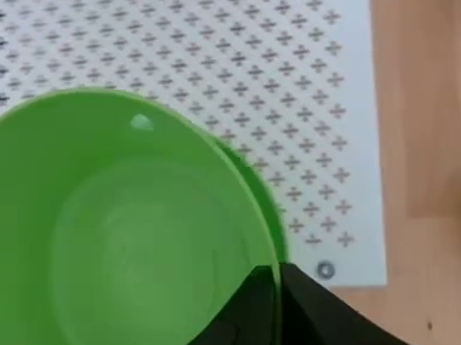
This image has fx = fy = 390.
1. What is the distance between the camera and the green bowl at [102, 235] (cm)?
15.3 cm
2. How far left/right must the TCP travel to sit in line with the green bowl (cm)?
6.1 cm to the left
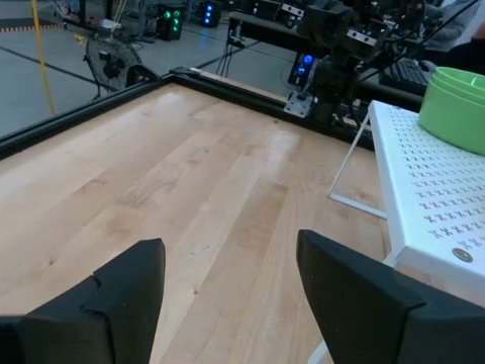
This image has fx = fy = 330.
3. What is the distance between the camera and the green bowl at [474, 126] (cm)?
33.0 cm
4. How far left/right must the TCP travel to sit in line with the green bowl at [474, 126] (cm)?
27.1 cm to the right
